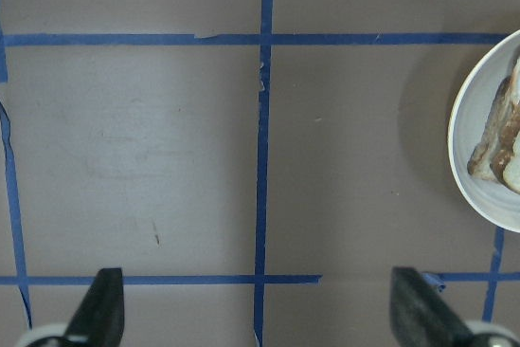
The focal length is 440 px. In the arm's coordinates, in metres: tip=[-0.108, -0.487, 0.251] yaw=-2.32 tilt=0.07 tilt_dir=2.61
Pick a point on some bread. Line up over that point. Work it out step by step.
Bread: at (495, 156)
Spot straight below the gripper: (230, 133)
Offset right in the image ~ 0.235 m
Offset up in the image ~ -0.021 m
Image right, in the arm's axes = (cos(yaw), sin(yaw)) = (cos(-2.32), sin(-2.32)) = (-0.681, -0.732)
Image up, in the arm's axes = (-sin(yaw), cos(yaw)) = (0.732, -0.681)
Move = offset right * image right + offset up * image up = 0.235 * (-0.681, -0.732) + (-0.021) * (0.732, -0.681) = (-0.175, -0.158) m
Goal = tip + move = (-0.108, -0.487) + (-0.175, -0.158) = (-0.283, -0.645) m
Distance to move = sqrt((-0.175)**2 + (-0.158)**2) = 0.236 m
Lined up before the move (within 0.02 m)? 0.236 >= 0.02, so no
